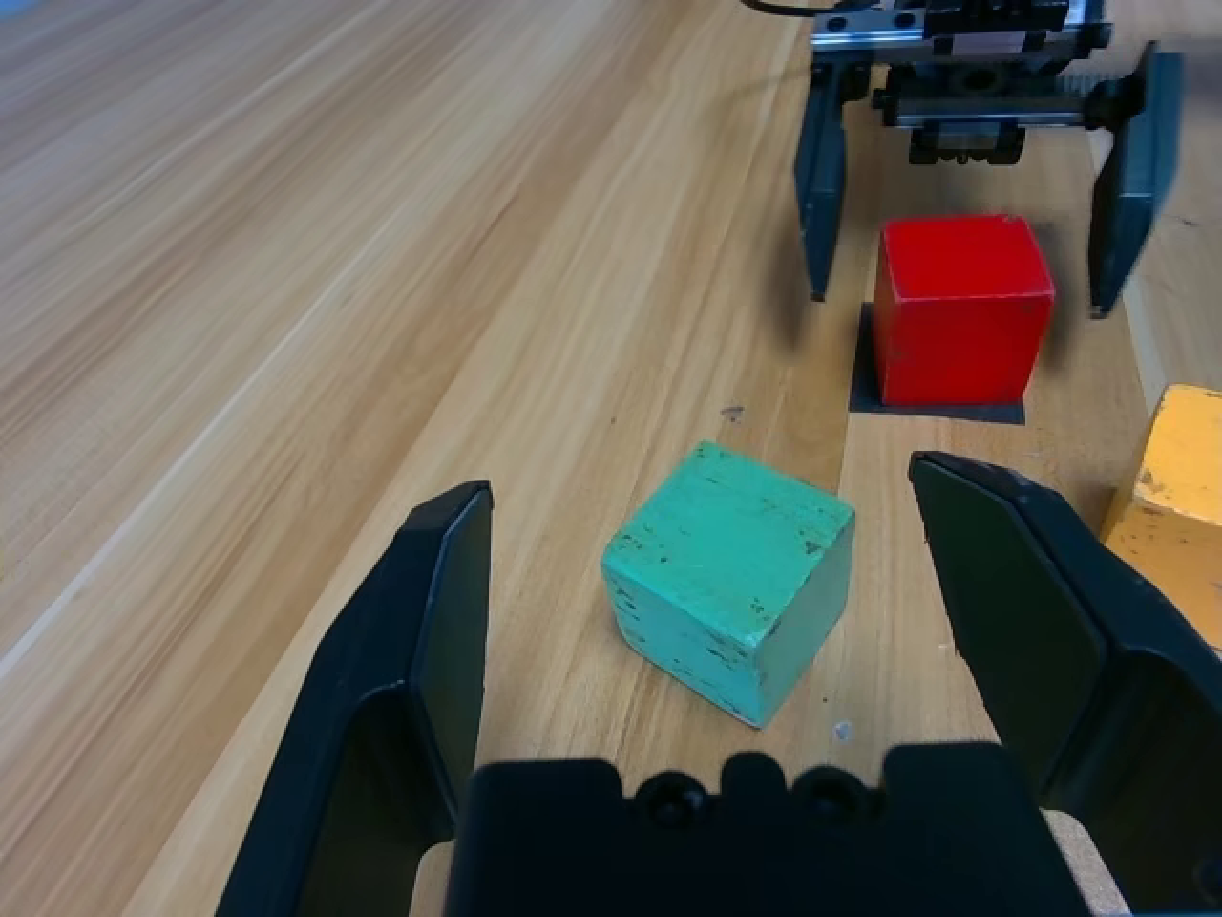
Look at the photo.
Suppose a haze effect is added that grows stronger toward the top of the picture; which of the green block seen at <728, 572> or the red block seen at <965, 285> looks hazier?
the red block

Taking min over x of the image's centre point and the yellow block seen at <1165, 520>, which would be picked, the object or the centre?
the centre

From the camera's view, which way should the yellow block seen at <1165, 520> not be slid if it is meant to get closer to the green block seen at <728, 572> sideways: left or right?
right

Would 'it's to the right of the red block seen at <965, 285>' be a correct hint for locating the green block seen at <728, 572> in this photo?
no

Moving sideways, through which edge could the red block seen at <965, 285> leave the frame only after the longer trip: right or left?
left

